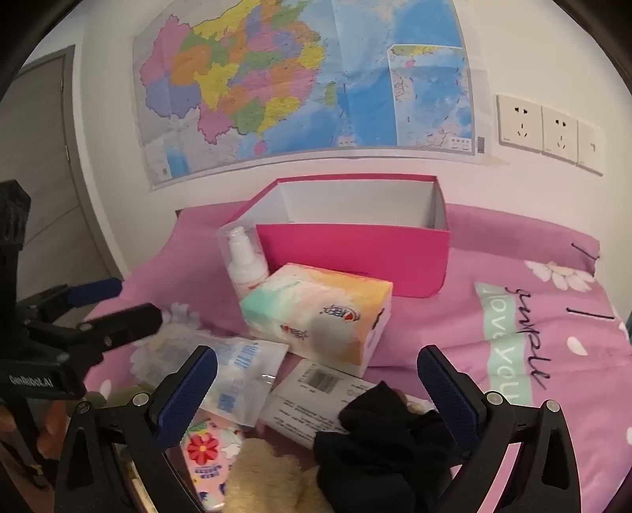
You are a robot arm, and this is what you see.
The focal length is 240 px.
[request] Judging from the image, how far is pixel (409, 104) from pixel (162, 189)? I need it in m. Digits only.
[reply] 0.730
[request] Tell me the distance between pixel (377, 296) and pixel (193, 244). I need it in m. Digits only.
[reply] 0.440
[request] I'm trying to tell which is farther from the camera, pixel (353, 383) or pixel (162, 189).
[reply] pixel (162, 189)
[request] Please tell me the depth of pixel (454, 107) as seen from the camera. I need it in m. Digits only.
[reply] 0.256
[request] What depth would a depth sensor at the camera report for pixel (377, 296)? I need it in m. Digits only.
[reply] 0.218
